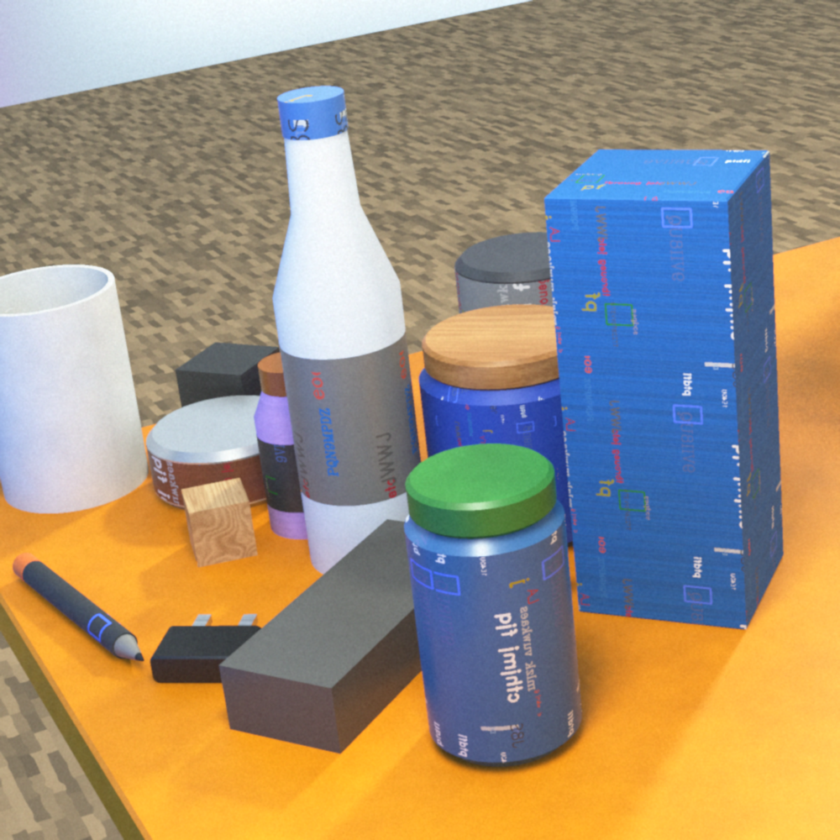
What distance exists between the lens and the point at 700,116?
4.393 meters

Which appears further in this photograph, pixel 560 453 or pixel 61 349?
pixel 61 349

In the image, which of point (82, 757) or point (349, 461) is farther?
point (349, 461)

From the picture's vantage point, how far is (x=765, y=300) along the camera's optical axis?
2.639ft

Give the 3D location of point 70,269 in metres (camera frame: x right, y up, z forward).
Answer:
(-0.194, 0.084, 1.029)

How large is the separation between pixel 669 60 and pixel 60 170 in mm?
1645

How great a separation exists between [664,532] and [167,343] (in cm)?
259.0

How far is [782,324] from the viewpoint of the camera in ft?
3.757

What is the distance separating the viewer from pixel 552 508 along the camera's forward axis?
2.315ft

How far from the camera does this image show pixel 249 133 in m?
4.715

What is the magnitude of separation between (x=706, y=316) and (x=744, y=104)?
3.819 m

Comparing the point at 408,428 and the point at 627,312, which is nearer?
the point at 627,312

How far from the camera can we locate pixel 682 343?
76.7cm

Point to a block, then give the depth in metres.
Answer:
(219, 522), 0.919 metres

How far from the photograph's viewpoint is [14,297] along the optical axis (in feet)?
3.379

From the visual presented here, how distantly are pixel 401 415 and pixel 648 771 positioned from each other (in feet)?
0.747

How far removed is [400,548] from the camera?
0.851 m

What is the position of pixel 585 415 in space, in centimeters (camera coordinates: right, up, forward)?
(7.1, 0.2, 79.9)
